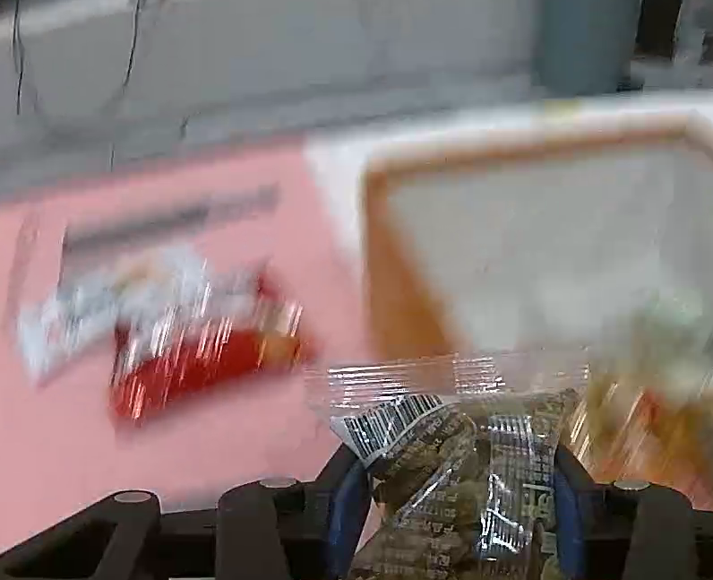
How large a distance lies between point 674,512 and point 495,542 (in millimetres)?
45

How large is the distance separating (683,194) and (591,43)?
4.098 feet

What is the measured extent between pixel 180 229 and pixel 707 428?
38.1cm

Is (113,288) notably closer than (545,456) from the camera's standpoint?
No

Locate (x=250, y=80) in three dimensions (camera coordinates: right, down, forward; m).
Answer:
(-0.262, -0.493, 1.529)

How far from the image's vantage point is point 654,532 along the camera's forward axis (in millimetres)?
81

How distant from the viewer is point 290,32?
4.854 feet

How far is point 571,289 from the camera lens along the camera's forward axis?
421 mm

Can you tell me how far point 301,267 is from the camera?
45.2cm

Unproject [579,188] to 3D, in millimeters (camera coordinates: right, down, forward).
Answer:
(129, -60, 375)

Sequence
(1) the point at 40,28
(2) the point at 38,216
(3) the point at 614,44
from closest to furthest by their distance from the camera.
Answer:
(2) the point at 38,216
(1) the point at 40,28
(3) the point at 614,44

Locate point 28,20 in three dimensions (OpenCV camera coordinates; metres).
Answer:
(-0.786, -0.615, 1.339)

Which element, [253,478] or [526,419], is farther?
[253,478]

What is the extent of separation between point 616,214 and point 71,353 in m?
0.355

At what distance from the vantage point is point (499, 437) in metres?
0.129

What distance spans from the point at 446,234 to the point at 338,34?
128.2 centimetres

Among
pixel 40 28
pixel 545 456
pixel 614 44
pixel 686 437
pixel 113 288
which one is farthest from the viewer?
pixel 614 44

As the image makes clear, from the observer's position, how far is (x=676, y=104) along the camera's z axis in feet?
2.133

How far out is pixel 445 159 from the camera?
13.28 inches

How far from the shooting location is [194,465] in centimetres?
33.8

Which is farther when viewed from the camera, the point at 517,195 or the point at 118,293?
the point at 118,293

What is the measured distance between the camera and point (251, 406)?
36.6 centimetres

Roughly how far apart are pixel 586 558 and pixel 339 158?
1.623 ft
